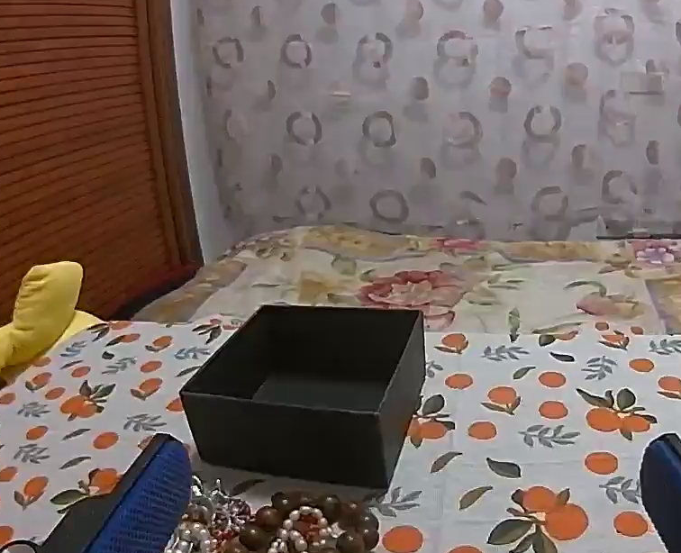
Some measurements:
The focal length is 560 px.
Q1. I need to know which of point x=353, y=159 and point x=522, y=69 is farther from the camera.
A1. point x=353, y=159

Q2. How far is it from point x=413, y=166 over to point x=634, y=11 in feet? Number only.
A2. 3.6

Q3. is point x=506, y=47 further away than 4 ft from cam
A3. yes

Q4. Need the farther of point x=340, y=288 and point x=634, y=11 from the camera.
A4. point x=634, y=11

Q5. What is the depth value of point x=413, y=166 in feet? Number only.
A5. 7.2

